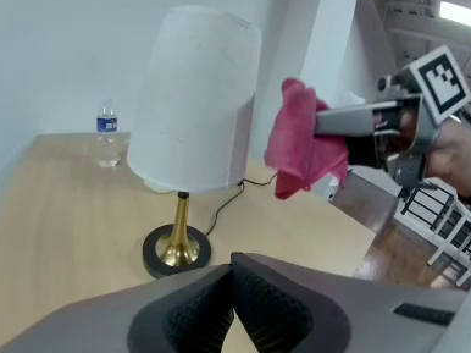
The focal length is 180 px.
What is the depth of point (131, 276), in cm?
26.2
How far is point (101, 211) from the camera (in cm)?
37.2
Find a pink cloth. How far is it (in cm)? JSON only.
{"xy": [298, 139], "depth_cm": 16.9}
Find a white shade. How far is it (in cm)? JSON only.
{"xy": [193, 99], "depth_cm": 15.8}
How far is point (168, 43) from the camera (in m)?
0.15
